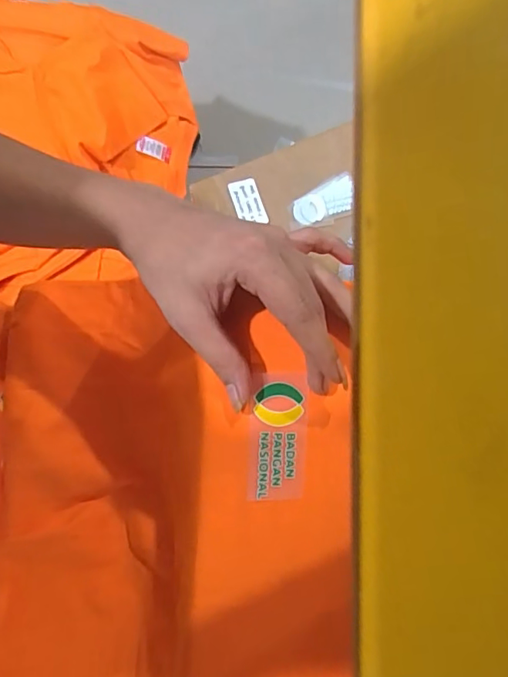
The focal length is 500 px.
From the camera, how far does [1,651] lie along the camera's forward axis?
41.2 centimetres

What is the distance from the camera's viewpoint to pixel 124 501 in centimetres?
43.6

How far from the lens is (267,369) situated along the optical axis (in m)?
0.314

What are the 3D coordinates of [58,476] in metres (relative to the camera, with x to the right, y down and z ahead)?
(-0.155, 0.111, 0.427)

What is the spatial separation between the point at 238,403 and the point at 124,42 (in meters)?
0.686

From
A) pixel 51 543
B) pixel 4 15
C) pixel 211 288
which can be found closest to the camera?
pixel 211 288

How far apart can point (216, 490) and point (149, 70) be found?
70.7 cm

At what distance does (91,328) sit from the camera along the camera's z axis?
1.552 ft

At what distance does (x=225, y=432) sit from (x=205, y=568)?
78 millimetres

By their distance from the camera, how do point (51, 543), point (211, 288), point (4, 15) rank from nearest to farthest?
point (211, 288) → point (51, 543) → point (4, 15)

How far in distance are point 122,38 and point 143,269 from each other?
2.043 feet

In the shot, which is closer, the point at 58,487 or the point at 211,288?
the point at 211,288

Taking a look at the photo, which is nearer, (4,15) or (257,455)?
(257,455)

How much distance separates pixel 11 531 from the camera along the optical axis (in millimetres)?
415

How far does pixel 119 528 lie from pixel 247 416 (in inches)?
7.87

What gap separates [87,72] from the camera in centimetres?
74.2

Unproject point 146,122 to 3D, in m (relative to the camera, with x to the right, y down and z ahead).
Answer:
(-0.161, -0.337, 0.783)

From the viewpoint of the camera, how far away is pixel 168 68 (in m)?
0.808

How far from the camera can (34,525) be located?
41.9cm

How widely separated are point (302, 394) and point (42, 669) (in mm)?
316

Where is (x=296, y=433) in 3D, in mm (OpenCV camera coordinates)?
(28, 58, 305)

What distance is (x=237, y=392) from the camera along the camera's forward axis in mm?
299

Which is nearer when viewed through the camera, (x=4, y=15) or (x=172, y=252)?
(x=172, y=252)
